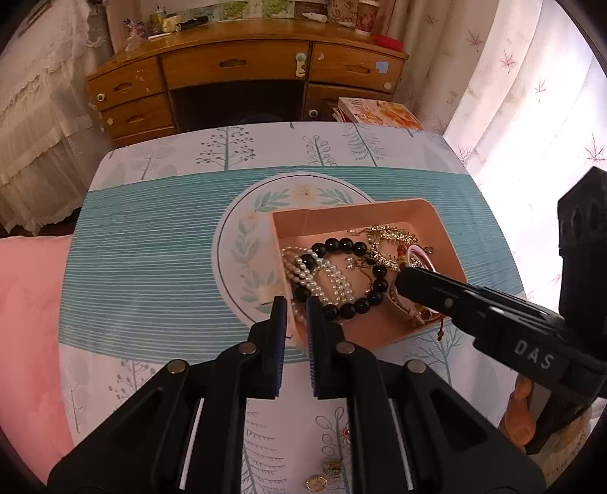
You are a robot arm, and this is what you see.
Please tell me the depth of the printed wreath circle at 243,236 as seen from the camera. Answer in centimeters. 24.0 centimeters
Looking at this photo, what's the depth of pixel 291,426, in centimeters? 15.3 centimeters
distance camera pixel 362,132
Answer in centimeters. 35.1 centimeters
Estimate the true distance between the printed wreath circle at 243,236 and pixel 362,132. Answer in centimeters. 26.4 centimeters
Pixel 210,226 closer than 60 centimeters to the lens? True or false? True
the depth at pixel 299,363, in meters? 0.184 meters
